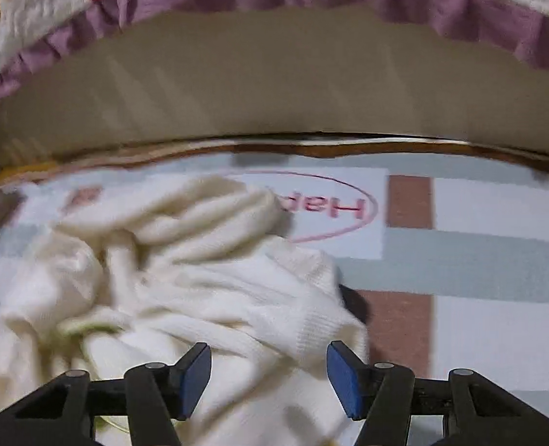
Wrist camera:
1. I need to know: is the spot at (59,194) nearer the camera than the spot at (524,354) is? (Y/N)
N.
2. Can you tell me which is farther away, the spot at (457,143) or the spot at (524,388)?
The spot at (457,143) is the more distant one.
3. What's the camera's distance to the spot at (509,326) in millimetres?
The depth is 223 mm.
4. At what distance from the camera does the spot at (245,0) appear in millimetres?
About 291 mm from the camera.
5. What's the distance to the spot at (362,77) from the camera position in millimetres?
That's 348 mm.
